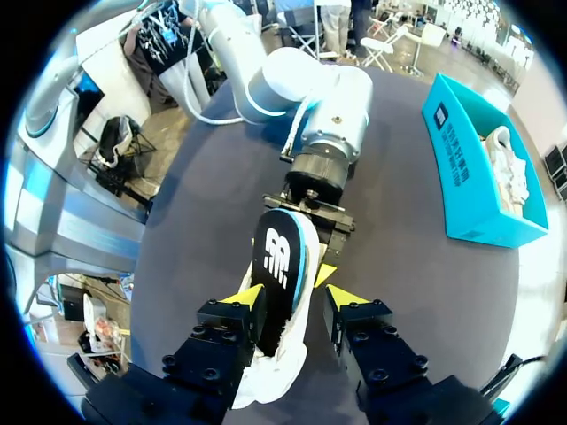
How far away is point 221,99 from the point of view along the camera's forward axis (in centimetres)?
46.0

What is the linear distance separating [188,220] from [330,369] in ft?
1.230

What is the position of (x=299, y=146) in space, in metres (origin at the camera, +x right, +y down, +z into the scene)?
(0.008, -0.143, 0.355)

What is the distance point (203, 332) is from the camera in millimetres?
66

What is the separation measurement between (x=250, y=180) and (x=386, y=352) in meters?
0.339

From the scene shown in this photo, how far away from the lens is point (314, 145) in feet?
0.830

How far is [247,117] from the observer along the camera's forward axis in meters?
0.317

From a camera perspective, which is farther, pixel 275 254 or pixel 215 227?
pixel 215 227

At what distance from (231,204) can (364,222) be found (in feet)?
0.778

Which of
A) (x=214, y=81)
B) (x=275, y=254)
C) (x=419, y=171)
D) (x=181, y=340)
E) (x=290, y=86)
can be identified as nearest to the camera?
(x=275, y=254)

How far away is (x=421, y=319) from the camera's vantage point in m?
0.226

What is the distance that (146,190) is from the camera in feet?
4.539

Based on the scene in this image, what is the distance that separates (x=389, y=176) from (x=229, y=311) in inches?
13.38

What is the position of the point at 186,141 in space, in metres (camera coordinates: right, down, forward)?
(-0.299, -0.209, 0.414)

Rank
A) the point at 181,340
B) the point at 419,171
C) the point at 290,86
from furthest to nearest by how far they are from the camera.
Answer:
the point at 419,171
the point at 181,340
the point at 290,86

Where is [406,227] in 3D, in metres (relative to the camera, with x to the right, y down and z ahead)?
(0.190, 0.016, 0.282)

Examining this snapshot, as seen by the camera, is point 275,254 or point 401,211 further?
point 401,211

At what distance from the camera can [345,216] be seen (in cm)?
24.3

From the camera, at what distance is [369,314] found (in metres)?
0.075

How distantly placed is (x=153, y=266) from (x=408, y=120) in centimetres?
69.1

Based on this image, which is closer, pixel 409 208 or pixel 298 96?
pixel 298 96

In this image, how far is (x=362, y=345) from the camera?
61mm

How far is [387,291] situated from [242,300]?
0.245m
